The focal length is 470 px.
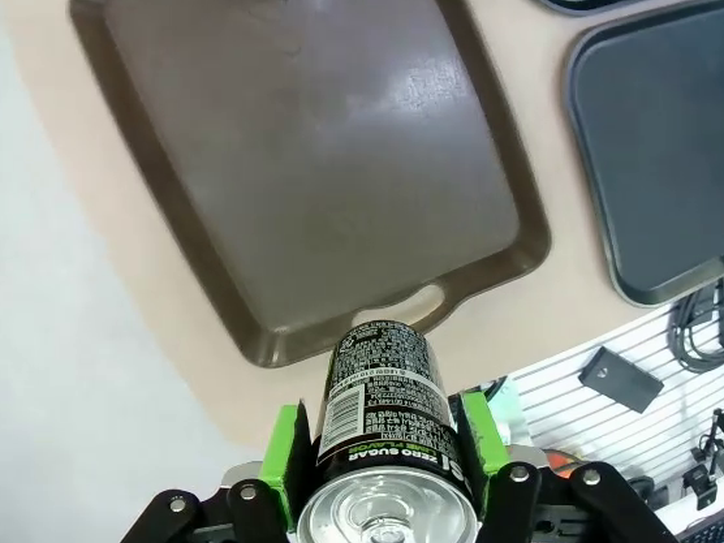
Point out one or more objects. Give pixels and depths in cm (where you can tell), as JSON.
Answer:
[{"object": "dark drink can", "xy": [382, 386]}, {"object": "brown tray", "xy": [320, 159], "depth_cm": 36.8}]

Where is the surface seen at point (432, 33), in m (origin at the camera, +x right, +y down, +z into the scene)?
(0.058, -0.189, 0.340)

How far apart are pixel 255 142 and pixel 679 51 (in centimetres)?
40.8

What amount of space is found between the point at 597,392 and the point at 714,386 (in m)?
0.207

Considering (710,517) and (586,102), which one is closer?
(586,102)

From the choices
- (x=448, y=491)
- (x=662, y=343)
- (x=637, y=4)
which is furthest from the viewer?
(x=662, y=343)

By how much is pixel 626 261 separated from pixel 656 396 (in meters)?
0.303

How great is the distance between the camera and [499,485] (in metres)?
0.106

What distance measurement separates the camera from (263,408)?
441 millimetres

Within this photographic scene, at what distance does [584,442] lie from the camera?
672 millimetres

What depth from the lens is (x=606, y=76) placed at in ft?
1.162

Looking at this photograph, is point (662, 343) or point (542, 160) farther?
point (662, 343)

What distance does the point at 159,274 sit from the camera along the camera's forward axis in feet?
1.252

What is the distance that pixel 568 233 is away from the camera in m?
0.404

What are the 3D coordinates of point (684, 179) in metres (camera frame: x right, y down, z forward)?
(0.327, -0.095, 0.395)

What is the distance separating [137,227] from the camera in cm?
36.5

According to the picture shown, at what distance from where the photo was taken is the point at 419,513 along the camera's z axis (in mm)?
113

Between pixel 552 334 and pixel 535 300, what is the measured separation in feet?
0.149
